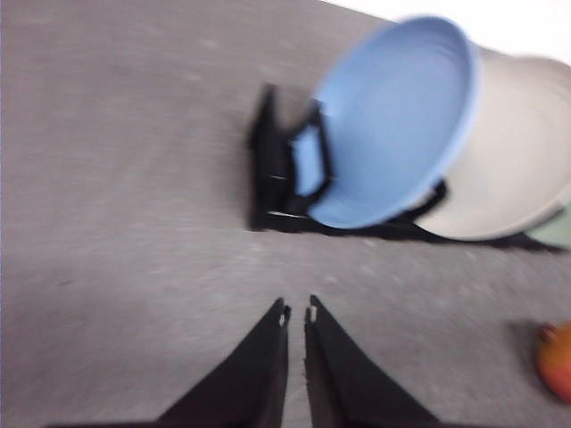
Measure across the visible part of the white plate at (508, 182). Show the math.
True span ≈ 18.6 cm
Edge pixels: (480, 239), (554, 60)
Apparent span = √((554 − 480)² + (239 − 60)²) = 194 px
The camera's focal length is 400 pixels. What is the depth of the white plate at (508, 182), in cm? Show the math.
Distance from the camera = focal length × true span / apparent span = 400 × 18.6 / 194 = 38.4 cm
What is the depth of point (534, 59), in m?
0.40
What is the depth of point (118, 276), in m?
0.32
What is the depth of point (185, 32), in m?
0.52
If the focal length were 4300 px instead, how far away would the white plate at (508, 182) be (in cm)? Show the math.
Distance from the camera = focal length × true span / apparent span = 4300 × 18.6 / 194 = 412.3 cm
